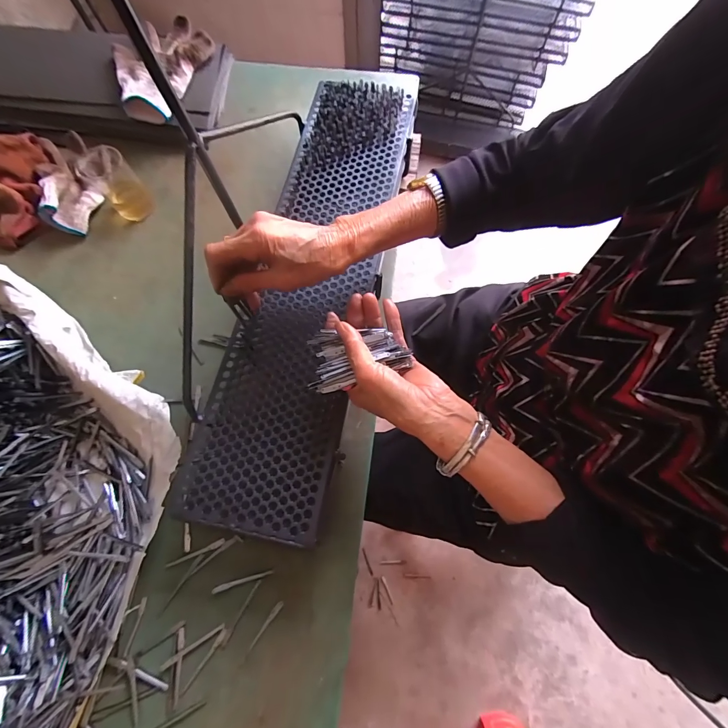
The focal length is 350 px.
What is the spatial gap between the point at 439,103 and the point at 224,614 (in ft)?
5.509

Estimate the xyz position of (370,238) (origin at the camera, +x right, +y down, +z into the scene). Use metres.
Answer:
(0.006, -0.121, 0.337)

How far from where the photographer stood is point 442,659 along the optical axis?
87.4cm

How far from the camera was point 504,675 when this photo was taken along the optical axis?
0.855 meters

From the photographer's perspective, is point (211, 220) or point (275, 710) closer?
point (275, 710)

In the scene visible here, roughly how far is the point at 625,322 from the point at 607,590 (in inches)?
7.58

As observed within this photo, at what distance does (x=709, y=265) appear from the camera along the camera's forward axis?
181 mm

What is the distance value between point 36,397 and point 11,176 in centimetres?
35.0

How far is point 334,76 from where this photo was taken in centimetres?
61.3

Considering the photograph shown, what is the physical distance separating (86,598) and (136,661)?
83mm

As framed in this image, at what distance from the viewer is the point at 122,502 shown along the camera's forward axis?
1.304ft

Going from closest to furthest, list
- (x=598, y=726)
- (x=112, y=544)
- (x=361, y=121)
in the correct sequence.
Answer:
(x=112, y=544), (x=361, y=121), (x=598, y=726)

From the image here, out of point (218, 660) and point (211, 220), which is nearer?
point (218, 660)

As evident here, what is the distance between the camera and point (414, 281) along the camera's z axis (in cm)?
116.7

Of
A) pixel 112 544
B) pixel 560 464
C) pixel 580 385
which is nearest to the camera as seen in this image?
pixel 580 385

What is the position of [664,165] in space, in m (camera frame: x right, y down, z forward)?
(0.193, -0.127, 0.224)

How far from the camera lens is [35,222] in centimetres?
52.2

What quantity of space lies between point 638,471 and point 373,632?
35.44 inches

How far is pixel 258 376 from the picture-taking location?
14.77 inches

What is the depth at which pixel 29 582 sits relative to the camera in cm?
36.1

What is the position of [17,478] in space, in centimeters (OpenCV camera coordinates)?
(-39.8, 13.1, 40.1)

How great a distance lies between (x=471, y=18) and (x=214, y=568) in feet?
5.074

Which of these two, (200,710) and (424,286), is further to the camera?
(424,286)
